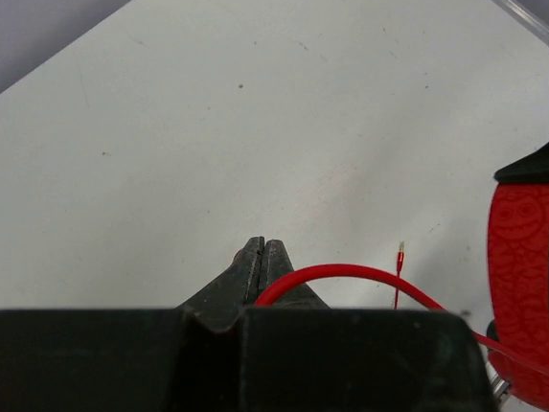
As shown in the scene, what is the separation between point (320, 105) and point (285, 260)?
1.458 feet

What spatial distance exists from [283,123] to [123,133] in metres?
0.219

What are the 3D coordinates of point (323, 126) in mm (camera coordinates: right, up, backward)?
(68, 110, -522)

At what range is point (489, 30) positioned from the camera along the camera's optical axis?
565 mm

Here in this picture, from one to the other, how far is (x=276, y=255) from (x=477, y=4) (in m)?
0.643

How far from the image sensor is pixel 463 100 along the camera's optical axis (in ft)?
1.760

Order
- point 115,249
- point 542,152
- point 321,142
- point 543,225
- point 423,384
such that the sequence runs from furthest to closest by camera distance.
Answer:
point 321,142
point 115,249
point 542,152
point 543,225
point 423,384

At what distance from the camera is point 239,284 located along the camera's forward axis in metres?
0.096

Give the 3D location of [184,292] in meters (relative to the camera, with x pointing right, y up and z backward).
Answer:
(-0.112, -0.107, -0.467)

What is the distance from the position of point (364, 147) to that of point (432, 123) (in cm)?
10.7

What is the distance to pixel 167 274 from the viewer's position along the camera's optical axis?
1.548ft

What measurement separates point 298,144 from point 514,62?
35.3cm

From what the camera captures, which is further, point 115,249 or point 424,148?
point 424,148

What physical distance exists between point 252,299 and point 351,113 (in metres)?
0.478

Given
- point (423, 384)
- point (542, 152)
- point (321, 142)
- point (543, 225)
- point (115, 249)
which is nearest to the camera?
point (423, 384)

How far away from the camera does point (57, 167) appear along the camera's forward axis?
0.500 m

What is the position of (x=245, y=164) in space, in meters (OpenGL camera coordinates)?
(-0.039, 0.056, -0.507)

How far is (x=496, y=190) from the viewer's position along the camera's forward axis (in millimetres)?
259

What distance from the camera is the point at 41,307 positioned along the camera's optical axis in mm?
459

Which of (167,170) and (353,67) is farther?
(353,67)

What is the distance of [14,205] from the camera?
487 millimetres

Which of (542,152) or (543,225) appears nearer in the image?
(543,225)

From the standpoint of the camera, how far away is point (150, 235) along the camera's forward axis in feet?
1.582
